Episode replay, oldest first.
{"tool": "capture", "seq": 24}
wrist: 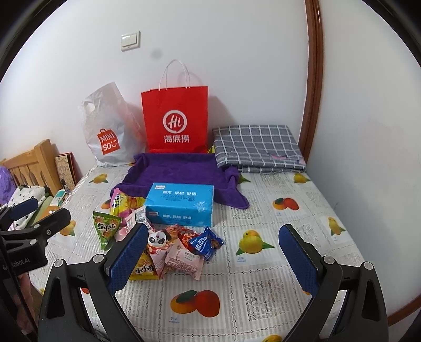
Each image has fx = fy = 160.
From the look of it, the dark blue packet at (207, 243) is thirty centimetres from the camera.
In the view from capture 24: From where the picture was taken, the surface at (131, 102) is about fifty-eight centimetres away.
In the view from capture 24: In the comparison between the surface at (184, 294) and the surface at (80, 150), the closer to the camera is the surface at (184, 294).
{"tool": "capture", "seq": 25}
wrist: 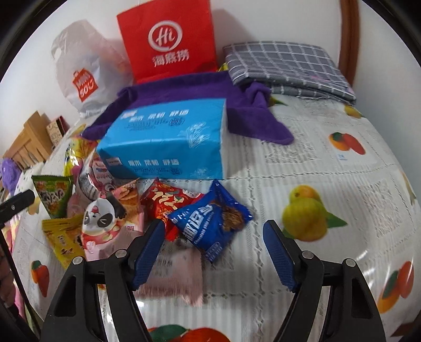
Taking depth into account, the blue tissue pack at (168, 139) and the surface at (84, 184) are eleven centimetres apart.
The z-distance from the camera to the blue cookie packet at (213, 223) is thirteen centimetres.
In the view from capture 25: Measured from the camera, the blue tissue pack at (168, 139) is fourteen centimetres away.
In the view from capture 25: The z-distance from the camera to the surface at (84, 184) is thirteen centimetres.
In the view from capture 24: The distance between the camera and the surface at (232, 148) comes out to fifty-seven centimetres.
